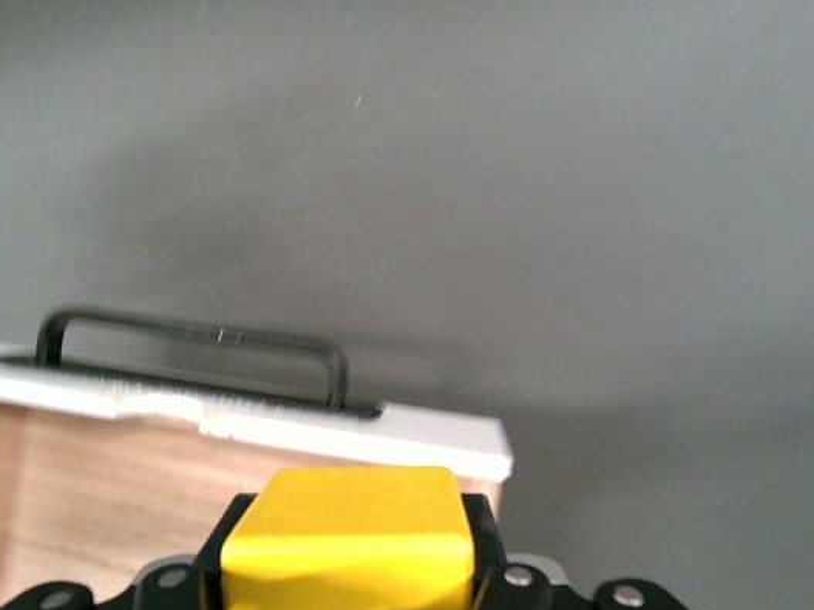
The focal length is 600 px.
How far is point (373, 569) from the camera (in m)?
0.122
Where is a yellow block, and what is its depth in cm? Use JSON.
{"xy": [346, 562], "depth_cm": 12.3}
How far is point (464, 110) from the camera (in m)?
0.414
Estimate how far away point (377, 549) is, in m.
0.123
